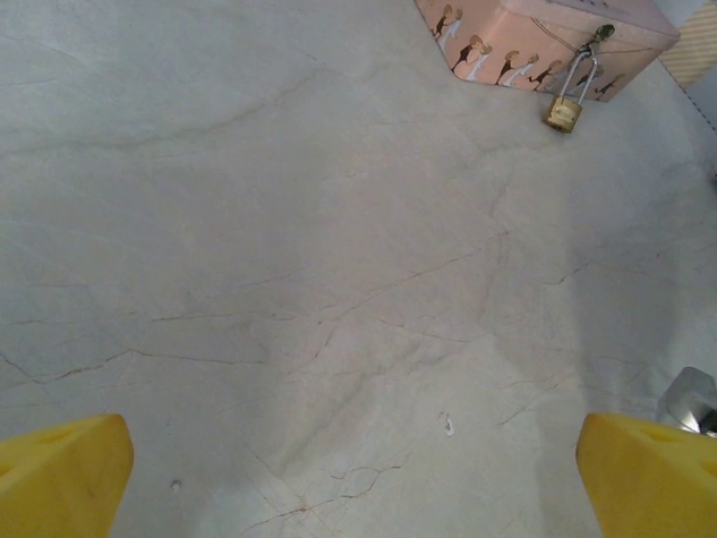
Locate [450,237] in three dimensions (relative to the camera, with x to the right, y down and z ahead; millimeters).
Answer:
(63, -22, 308)

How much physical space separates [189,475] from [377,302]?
13.0 centimetres

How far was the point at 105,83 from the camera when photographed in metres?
0.256

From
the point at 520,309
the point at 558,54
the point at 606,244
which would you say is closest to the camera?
the point at 520,309

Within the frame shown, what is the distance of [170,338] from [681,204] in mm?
512

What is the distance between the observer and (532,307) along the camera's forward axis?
307 millimetres

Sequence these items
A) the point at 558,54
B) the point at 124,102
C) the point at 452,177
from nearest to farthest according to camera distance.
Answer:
the point at 124,102 → the point at 452,177 → the point at 558,54

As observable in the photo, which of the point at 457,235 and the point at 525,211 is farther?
the point at 525,211

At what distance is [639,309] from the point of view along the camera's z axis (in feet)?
1.159

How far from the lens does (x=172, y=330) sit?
20.5 centimetres

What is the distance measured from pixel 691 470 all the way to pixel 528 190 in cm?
33.1

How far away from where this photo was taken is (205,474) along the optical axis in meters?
0.183

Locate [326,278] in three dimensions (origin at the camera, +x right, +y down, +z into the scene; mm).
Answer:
(-18, 5, 252)

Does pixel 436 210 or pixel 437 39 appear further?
pixel 437 39

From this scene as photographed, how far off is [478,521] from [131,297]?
0.657ft

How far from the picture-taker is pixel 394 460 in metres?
0.218

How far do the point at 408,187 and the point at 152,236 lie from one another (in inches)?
6.77

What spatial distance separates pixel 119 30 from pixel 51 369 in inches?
8.71

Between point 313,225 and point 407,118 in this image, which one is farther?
point 407,118

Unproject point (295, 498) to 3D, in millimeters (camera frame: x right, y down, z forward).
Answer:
(-28, 100, 192)

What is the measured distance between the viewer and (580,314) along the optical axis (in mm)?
323

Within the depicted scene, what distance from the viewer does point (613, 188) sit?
1.407ft

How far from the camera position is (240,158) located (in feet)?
0.883
